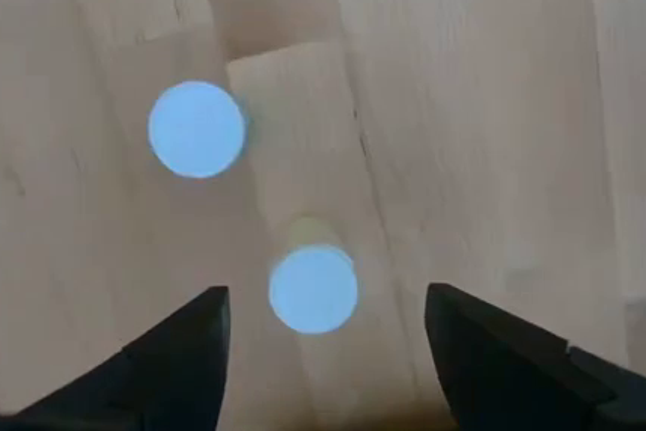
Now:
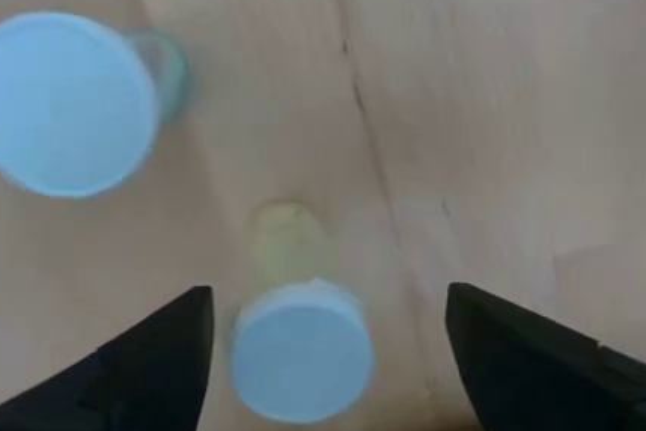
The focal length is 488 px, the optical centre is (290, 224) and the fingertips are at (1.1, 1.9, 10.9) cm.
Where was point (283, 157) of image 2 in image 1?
[310, 184]
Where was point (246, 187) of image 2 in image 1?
[283, 202]
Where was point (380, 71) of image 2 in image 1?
[379, 131]
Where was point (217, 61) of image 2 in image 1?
[271, 117]
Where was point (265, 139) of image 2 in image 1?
[299, 170]
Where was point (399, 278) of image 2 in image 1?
[389, 276]
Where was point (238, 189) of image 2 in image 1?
[277, 204]
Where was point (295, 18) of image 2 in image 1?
[323, 94]
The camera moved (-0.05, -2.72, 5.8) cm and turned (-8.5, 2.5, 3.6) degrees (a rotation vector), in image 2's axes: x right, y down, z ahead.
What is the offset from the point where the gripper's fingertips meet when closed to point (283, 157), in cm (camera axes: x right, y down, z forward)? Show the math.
Same point in image 1: (310, 184)
Lens distortion: small
Corrected for the turn = (310, 184) rotated by (8.5, -2.5, -3.6) degrees = (284, 109)
Parallax in y = 109 - 157 = -48 px
Pixels from centre = 109 - 224 = -115 px
Depth = (focal length * move down - pixels from centre * move ahead) / parallax = (488 * (-2.72) - (-115) * 5.8) / (-48) = (-1327.36 - (-667)) / (-48) = -660.36 / (-48) = 13.8 cm
Right of the camera = (x - centre x) * depth / focal length = (283 - 290) * 13.8 / 488 = -0.2 cm
Down from the camera = (y - centre y) * depth / focal length = (157 - 224) * 13.8 / 488 = -1.9 cm
Offset = (right, down, depth) - fingertips = (-0.2, -1.9, 13.8) - (1.1, 1.9, 10.9) = (-1.3, -3.8, 2.9) cm
Is that point where the fingertips would close? no
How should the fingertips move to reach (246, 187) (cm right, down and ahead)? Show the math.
Same point in image 1: (283, 202)
Lens distortion: small
Corrected for the turn = (283, 202) rotated by (8.5, -2.5, -3.6) degrees = (258, 130)
Parallax in y = 130 - 187 = -57 px
Pixels from centre = 130 - 224 = -94 px
Depth = (focal length * move down - pixels from centre * move ahead) / parallax = (488 * (-2.72) - (-94) * 5.8) / (-57) = (-1327.36 - (-545.2)) / (-57) = -782.16 / (-57) = 13.7 cm
Right of the camera = (x - centre x) * depth / focal length = (246 - 290) * 13.7 / 488 = -1.2 cm
Down from the camera = (y - centre y) * depth / focal length = (187 - 224) * 13.7 / 488 = -1.0 cm
Offset = (right, down, depth) - fingertips = (-1.2, -1.0, 13.7) - (1.1, 1.9, 10.9) = (-2.3, -2.9, 2.8) cm
Is that point where the fingertips would close? no
